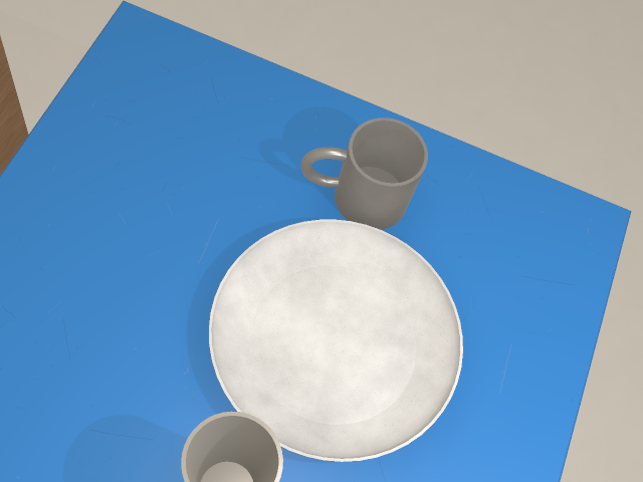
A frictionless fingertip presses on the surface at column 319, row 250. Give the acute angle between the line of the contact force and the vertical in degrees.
24 deg
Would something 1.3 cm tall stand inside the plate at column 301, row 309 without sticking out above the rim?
Yep
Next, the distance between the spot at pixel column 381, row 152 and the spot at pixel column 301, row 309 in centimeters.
16.6 cm
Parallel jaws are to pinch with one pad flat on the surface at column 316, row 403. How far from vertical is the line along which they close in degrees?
0 deg
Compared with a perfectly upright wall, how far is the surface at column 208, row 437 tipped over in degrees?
6 deg
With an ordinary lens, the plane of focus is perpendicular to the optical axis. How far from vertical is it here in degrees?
62 deg
